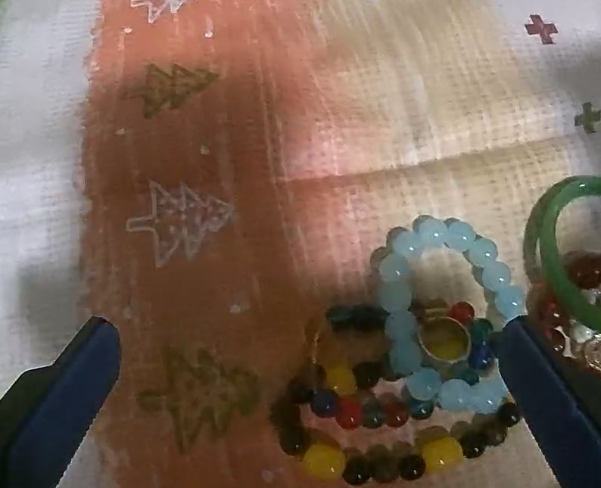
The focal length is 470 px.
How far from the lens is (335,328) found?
164 millimetres

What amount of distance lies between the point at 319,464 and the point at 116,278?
100 millimetres

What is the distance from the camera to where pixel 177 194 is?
17.9 cm

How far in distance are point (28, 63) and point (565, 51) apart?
28.2 cm

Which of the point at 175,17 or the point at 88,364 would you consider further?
the point at 175,17

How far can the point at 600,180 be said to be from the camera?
6.98 inches

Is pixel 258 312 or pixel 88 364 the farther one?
pixel 258 312

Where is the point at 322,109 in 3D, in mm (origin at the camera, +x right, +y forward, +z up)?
(9, 192, 57)

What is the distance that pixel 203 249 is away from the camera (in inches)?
6.81

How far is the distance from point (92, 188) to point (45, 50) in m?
0.09

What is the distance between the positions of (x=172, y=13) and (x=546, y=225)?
20.3cm

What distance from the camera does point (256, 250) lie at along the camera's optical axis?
174 mm

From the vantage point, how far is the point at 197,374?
15.8 cm

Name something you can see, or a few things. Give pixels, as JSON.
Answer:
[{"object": "multicolour bead strand", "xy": [349, 409]}, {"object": "ring", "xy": [437, 343]}]

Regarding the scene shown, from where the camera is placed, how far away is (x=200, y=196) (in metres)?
0.18

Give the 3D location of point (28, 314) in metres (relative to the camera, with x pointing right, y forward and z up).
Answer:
(-0.108, 0.162, -0.031)

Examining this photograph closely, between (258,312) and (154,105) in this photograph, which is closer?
(258,312)

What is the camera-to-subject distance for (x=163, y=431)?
150 mm
